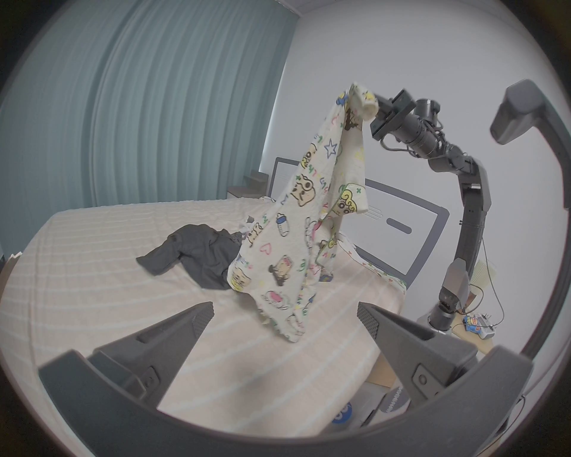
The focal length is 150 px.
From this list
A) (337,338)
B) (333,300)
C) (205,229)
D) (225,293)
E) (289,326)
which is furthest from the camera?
(205,229)

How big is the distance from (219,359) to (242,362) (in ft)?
0.175

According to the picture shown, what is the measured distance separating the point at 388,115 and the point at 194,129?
4.928ft

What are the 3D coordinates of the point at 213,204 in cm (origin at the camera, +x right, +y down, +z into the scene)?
(-57.2, -19.2, 115.1)

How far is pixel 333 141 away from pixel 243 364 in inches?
18.96

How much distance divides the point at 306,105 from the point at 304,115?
0.095m

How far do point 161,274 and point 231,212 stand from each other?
27.17 inches

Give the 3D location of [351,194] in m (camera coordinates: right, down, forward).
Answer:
(0.097, -0.049, 0.209)

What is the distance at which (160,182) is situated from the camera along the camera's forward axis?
43.54 inches

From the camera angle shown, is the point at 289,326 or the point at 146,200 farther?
the point at 146,200

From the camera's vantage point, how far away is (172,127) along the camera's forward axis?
0.973 m

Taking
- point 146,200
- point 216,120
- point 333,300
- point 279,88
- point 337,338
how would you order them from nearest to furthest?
1. point 337,338
2. point 333,300
3. point 146,200
4. point 216,120
5. point 279,88

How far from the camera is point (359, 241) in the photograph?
0.941 m

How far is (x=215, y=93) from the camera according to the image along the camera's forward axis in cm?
104.7

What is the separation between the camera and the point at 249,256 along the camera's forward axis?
27.4cm

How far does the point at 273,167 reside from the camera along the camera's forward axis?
1573 mm

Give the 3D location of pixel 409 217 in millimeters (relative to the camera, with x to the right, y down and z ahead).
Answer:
(678, -58, 694)

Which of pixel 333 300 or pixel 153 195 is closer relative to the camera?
pixel 333 300

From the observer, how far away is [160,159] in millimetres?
1029

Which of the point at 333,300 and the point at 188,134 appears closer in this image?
the point at 333,300

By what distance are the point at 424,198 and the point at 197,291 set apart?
1.095 metres

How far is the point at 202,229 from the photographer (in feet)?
1.958

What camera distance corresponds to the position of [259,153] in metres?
1.672
